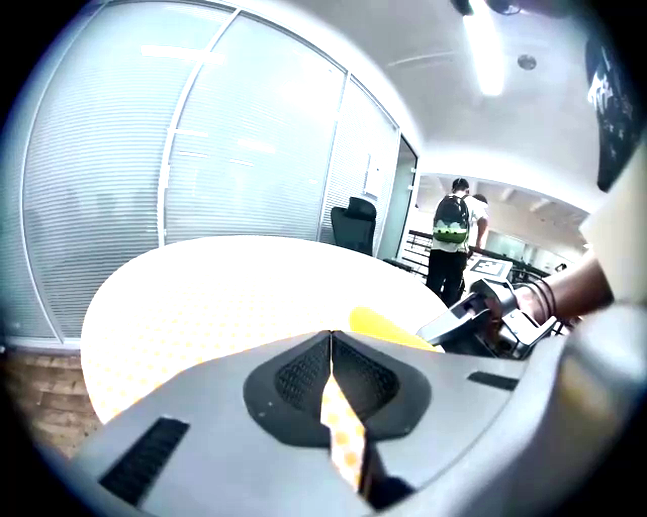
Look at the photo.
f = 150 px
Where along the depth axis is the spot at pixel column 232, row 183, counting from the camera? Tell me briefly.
I'd say 740mm.

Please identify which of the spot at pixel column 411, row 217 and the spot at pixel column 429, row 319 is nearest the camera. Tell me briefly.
Should be the spot at pixel column 429, row 319.

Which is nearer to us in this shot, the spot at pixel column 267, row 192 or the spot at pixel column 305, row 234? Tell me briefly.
Pretty sure it's the spot at pixel column 267, row 192.

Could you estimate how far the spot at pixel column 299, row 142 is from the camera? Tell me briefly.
Maybe 900mm.

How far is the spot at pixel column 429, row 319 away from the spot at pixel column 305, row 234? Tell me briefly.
About 1040mm, straight-line.

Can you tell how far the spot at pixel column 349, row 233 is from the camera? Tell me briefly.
Somewhere near 1223mm.

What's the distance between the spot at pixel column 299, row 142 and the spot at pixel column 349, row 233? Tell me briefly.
The distance is about 775mm.

